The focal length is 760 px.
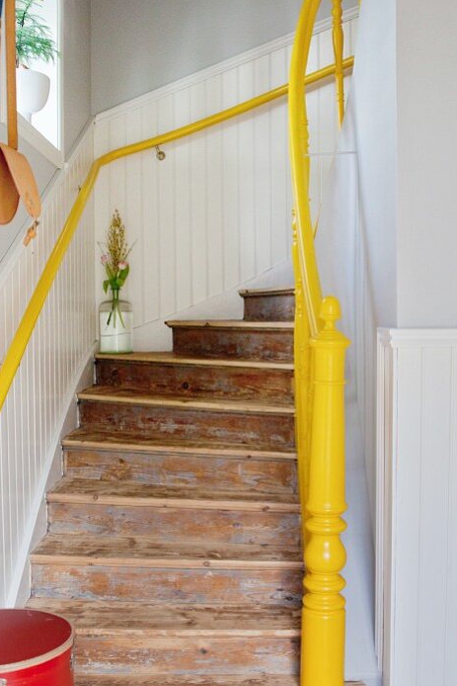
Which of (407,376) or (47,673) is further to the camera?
(407,376)

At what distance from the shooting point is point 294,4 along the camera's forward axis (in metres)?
3.90

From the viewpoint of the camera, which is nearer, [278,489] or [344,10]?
[278,489]

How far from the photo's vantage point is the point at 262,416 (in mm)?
2964

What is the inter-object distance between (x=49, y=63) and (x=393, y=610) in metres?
2.49

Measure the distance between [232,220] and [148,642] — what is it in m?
2.22

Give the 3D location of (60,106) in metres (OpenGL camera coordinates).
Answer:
(-0.70, 0.99, -3.22)

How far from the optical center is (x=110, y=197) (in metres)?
3.85

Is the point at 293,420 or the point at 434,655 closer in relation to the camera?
the point at 434,655

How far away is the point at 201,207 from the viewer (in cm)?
389

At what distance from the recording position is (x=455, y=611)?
85.0 inches

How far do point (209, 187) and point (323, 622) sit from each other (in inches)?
94.2

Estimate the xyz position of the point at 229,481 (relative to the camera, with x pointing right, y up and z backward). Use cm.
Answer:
(0, -51, -282)

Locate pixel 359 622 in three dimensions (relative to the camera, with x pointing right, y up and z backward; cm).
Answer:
(42, -90, -244)

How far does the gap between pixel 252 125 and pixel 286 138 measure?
192mm

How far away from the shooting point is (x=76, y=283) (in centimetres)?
337

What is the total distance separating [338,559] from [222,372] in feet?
4.05

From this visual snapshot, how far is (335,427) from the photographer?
2.14 metres

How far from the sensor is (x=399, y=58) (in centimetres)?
215

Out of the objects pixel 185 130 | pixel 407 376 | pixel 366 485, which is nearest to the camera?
pixel 407 376

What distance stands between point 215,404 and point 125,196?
1.37 meters

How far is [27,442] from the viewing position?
2.58m

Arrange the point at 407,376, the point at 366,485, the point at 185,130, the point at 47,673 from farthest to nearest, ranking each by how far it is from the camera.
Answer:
the point at 185,130
the point at 366,485
the point at 407,376
the point at 47,673
